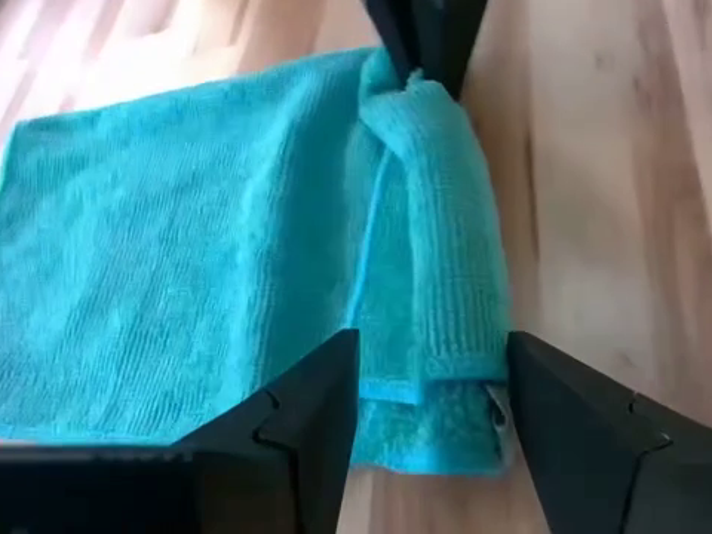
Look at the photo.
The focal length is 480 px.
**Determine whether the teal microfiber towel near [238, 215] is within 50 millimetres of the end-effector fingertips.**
No.

